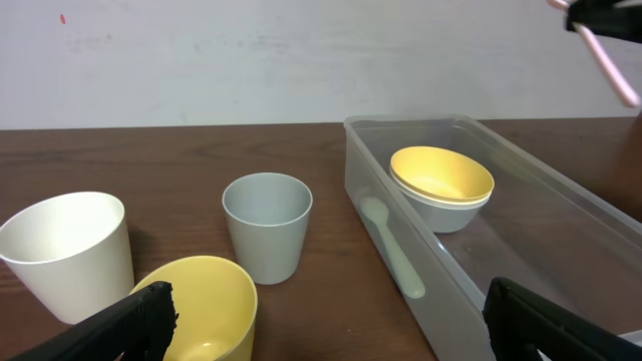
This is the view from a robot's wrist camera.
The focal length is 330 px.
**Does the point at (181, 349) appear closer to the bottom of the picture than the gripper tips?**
Yes.

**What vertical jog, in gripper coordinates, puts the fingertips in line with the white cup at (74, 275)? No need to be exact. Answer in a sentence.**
In the end effector's frame, the vertical correction needed to align with the white cup at (74, 275) is 8 cm down.

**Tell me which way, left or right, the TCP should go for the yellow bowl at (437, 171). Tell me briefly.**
From what I can see, right.

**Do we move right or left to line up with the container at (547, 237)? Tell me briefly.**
Right.

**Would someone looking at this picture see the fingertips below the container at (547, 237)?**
Yes.

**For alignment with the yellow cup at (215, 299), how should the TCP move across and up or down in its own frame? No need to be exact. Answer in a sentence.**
The move is 8 cm left and 11 cm down.

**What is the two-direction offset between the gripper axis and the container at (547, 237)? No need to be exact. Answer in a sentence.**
Aligning the claw with the container at (547, 237) in gripper coordinates takes 23 cm right and 13 cm down.

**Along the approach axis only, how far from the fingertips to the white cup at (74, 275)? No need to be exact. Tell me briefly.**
10 cm from the fingertips.

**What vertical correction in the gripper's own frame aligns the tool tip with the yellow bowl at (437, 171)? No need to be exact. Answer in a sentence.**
In the gripper's own frame, the vertical correction needed to align with the yellow bowl at (437, 171) is 10 cm down.

